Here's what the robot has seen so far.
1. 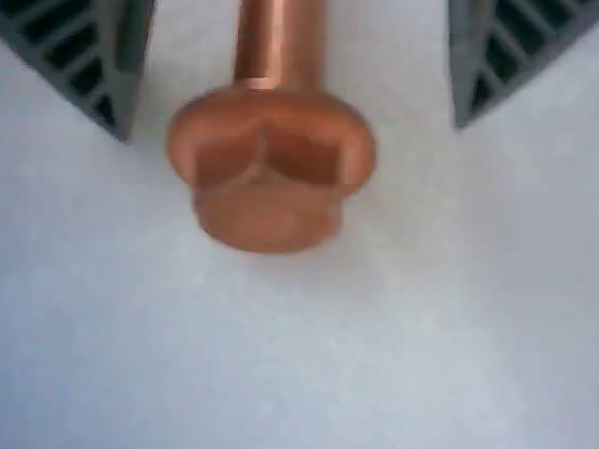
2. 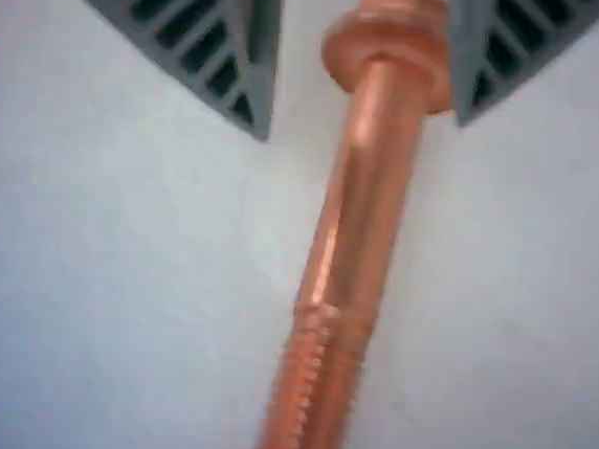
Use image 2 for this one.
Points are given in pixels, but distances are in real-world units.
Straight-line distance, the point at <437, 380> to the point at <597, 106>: 10.3cm.
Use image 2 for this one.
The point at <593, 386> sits 15.9cm from the camera.
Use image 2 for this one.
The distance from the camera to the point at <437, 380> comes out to 17.4cm.
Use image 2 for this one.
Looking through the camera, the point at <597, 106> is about 13.0cm away.
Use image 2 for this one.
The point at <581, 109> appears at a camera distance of 13.1cm.
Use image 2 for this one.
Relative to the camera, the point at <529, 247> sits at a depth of 14.8cm.
